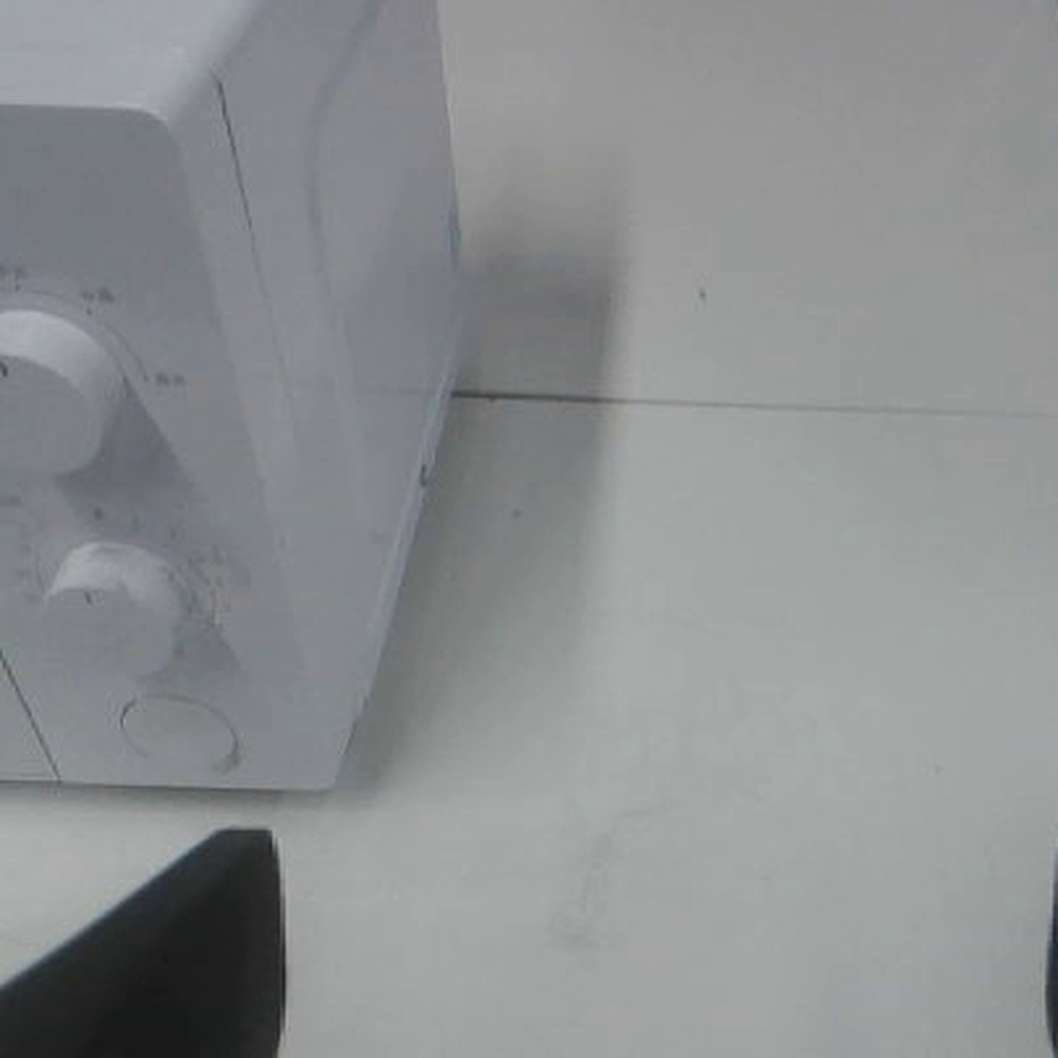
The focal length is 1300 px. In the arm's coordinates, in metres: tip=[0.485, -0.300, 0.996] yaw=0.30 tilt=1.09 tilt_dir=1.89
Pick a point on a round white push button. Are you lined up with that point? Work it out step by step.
Round white push button: at (179, 734)
Going straight down, the gripper lands: below the image
Gap right in the image ≈ -0.158 m
Gap up in the image ≈ 0.187 m
Image right, in the arm's axes = (cos(yaw), sin(yaw)) = (cos(0.30), sin(0.30)) = (0.955, 0.296)
Image up, in the arm's axes = (-sin(yaw), cos(yaw)) = (-0.296, 0.955)
Move = gap right × image right + gap up × image up = -0.158 × (0.955, 0.296) + 0.187 × (-0.296, 0.955) = (-0.206, 0.132) m
Goal = tip + move = (0.485, -0.300) + (-0.206, 0.132) = (0.279, -0.168) m
Distance to move = √((-0.206)² + 0.132²) = 0.245 m
Lined up (within 0.02 m)? 0.245 ≥ 0.02, so no
